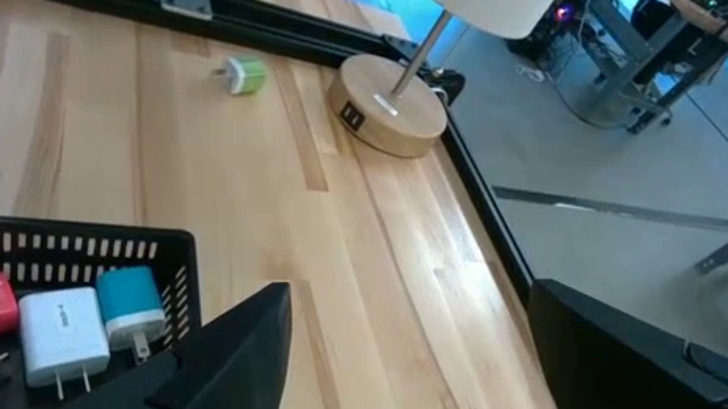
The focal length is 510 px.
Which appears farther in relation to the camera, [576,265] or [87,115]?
[576,265]

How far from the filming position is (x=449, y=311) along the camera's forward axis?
0.46 metres

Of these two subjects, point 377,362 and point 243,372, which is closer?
point 243,372

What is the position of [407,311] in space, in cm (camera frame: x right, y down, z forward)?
(3.7, 9.2, 43.7)

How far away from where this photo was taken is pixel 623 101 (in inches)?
129.20

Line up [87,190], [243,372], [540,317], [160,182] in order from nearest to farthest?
[243,372] < [540,317] < [87,190] < [160,182]

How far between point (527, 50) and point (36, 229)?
11.544 feet

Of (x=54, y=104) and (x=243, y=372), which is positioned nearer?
(x=243, y=372)

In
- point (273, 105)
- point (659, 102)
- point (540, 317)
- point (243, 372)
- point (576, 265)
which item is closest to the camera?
point (243, 372)

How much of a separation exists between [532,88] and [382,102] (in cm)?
286.3

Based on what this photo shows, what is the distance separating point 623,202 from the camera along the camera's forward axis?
8.980ft

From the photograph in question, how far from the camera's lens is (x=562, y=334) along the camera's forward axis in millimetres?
91

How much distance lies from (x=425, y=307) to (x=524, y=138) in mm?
2404

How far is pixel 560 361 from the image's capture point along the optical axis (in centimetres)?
9.1

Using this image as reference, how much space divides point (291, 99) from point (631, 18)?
3.31 m

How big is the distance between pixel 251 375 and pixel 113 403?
0.078ft

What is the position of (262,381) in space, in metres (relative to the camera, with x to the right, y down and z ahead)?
(-0.017, 0.029, 0.085)

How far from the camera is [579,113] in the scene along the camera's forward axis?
323.1cm

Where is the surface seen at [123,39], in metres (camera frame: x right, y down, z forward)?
(-0.226, -0.155, 0.491)

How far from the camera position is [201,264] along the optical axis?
37.6cm

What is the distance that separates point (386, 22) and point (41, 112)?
0.52m

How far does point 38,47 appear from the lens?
1.435 ft

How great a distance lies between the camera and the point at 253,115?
50.8 cm
